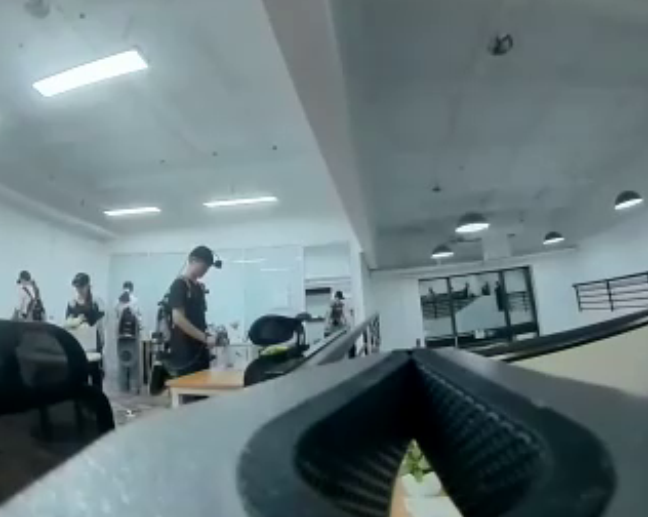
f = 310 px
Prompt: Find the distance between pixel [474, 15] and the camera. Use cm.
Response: 203.0 cm

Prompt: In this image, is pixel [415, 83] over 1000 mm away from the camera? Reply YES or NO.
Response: YES

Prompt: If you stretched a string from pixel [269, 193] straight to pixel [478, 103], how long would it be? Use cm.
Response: 338.9 cm

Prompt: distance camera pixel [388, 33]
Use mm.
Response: 2371 mm

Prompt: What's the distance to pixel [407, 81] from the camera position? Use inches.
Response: 117.5 in

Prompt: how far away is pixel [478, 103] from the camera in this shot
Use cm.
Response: 325.1 cm

